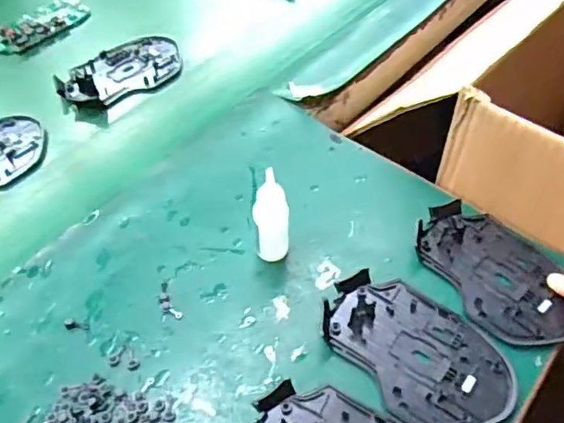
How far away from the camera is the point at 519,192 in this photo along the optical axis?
385 millimetres

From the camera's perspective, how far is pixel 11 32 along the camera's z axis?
0.548m

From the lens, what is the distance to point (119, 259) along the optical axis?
1.255 feet

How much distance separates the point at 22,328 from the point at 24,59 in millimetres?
297

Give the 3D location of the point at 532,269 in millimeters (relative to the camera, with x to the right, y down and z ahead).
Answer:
(166, 38, 365)

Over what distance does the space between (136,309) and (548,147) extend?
0.921 ft

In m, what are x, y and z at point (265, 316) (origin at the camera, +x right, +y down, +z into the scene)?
(-0.011, 0.066, 0.354)

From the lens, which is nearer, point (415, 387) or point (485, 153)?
point (415, 387)

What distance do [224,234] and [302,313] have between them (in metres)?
0.081

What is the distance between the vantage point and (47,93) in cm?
49.6

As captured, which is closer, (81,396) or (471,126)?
(81,396)

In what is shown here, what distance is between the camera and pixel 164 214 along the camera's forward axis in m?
0.408

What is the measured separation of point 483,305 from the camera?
350 mm

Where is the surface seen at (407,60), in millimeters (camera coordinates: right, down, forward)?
(125, -150, 554)

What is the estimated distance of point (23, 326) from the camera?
0.351 meters

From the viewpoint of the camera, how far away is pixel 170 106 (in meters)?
0.493

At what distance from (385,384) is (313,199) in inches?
5.94

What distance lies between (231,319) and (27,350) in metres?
0.121

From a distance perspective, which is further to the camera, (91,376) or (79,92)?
(79,92)

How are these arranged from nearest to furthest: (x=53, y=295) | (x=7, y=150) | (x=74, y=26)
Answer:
(x=53, y=295) → (x=7, y=150) → (x=74, y=26)

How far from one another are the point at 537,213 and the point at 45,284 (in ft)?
1.096

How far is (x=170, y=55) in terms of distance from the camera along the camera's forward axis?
534 mm

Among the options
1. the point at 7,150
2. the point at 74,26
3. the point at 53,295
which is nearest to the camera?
the point at 53,295
